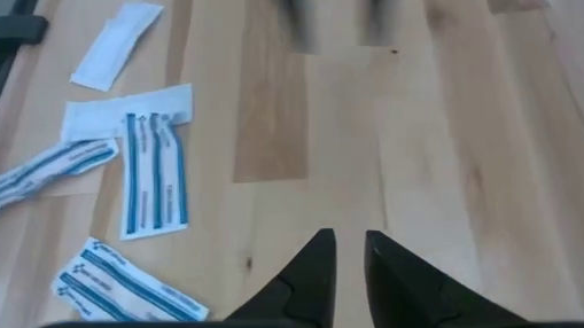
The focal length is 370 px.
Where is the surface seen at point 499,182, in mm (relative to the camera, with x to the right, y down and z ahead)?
(113, 10, 194)

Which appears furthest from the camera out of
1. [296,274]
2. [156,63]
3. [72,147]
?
[156,63]

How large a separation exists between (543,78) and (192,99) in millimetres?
222

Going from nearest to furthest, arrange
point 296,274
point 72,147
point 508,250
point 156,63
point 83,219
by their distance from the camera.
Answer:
point 296,274 → point 508,250 → point 83,219 → point 72,147 → point 156,63

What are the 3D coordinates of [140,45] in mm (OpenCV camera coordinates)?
(-111, -87, 286)

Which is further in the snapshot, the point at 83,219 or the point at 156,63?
the point at 156,63

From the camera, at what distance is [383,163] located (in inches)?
8.31

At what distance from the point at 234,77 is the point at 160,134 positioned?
0.203 feet

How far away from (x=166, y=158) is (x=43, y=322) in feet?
0.357

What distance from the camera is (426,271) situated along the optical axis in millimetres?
75

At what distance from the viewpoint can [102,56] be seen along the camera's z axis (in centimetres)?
28.4

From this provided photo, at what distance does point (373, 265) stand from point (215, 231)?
136 mm

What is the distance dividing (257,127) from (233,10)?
0.108 meters

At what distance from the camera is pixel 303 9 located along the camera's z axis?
10.87 inches

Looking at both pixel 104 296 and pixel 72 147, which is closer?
pixel 104 296

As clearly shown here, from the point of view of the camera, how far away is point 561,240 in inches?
6.93

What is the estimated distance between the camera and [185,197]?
0.728 feet

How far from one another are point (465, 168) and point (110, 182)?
0.210m

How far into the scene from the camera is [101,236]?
0.719ft

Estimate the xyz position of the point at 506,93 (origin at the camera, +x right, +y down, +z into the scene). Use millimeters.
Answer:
(130, -43, 218)

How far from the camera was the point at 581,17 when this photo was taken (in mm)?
234

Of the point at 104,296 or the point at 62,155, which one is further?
the point at 62,155

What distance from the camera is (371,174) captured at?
0.209m
